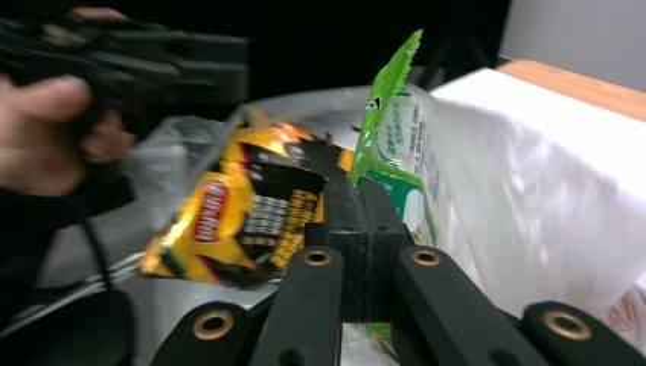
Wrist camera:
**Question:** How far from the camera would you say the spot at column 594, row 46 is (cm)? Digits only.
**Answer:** 122.2

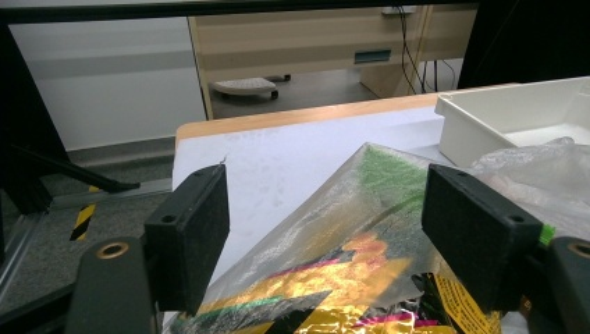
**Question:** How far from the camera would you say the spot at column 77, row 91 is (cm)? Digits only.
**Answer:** 127.4

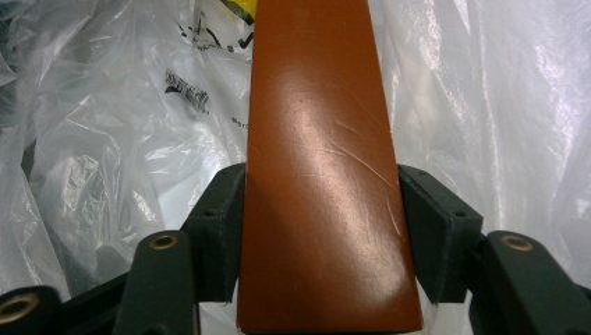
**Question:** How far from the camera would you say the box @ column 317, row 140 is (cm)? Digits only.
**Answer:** 10.2

